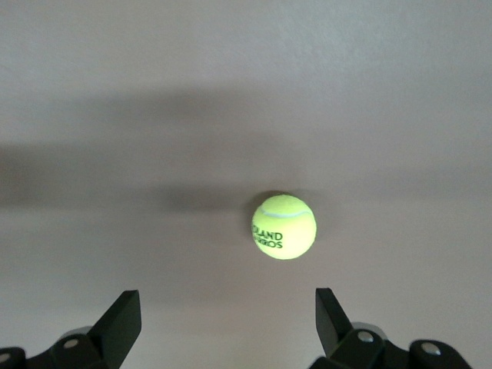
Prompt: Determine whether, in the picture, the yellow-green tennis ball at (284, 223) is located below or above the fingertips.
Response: Above.

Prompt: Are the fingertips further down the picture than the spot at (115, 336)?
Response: No.

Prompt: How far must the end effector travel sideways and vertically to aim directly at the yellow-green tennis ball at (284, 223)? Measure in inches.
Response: Right by 1.9 inches; up by 0.3 inches.

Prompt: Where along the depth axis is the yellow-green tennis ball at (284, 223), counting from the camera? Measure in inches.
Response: 11.6 inches.

